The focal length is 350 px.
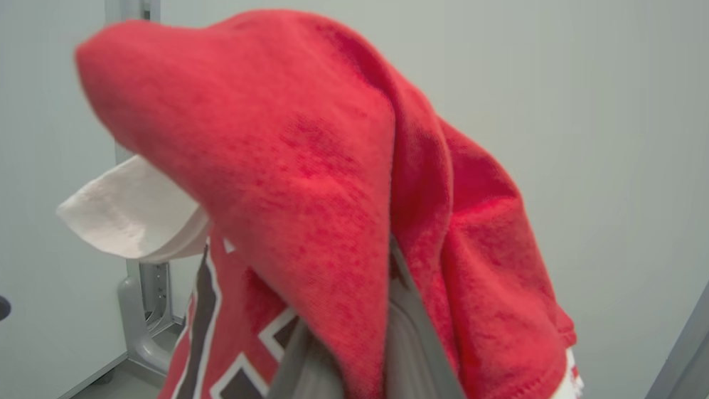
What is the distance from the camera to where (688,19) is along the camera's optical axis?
0.405 metres

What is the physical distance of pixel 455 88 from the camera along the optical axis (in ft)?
1.670

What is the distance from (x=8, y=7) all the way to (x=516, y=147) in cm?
68.5

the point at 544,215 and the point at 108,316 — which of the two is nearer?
the point at 544,215

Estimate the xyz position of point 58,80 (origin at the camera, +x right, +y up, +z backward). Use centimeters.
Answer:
(-41.5, 16.8, -47.3)

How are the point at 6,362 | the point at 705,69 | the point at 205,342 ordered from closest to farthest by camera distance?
the point at 205,342, the point at 705,69, the point at 6,362

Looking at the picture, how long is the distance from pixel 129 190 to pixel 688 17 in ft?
1.977

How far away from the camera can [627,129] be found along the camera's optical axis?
0.460 meters

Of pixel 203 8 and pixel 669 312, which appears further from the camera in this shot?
pixel 203 8

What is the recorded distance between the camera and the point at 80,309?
1.906ft

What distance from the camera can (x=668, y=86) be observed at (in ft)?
1.419

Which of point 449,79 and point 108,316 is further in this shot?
point 108,316

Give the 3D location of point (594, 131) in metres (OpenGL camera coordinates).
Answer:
(0.329, 0.094, -0.472)

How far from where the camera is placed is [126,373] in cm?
74.8

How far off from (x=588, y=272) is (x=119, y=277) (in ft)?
2.651

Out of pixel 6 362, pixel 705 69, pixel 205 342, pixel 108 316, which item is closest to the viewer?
pixel 205 342

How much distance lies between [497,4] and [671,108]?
0.263 m

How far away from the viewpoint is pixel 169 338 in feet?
2.706

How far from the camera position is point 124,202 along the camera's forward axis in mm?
135

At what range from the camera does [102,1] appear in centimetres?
50.3

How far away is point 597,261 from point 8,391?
912 mm

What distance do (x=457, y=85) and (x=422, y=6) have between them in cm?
12.0

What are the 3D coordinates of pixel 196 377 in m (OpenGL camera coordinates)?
(-0.048, -0.054, -0.103)
